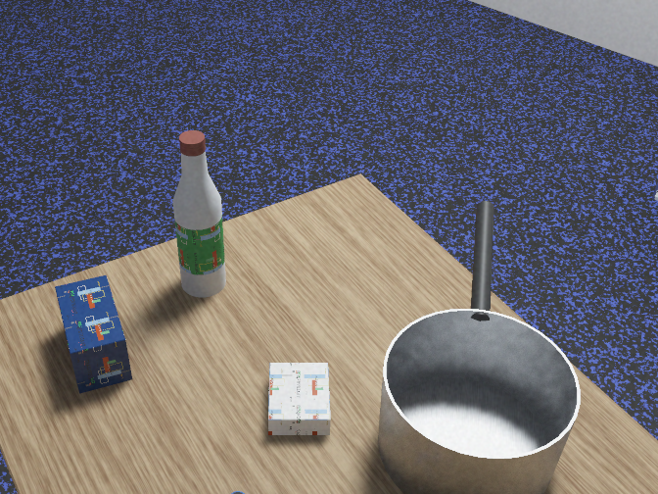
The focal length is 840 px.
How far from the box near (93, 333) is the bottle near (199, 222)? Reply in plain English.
Measured point to point, the bottle near (199, 222) and the box near (93, 333) are 18.5 centimeters apart.
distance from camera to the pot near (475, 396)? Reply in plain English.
The camera is separated from the pot near (475, 396) by 98.8 centimeters.
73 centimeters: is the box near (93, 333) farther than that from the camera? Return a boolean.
True
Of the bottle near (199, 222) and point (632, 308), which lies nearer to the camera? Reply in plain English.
Looking at the bottle near (199, 222) and point (632, 308), what sits nearer the lens is the bottle near (199, 222).
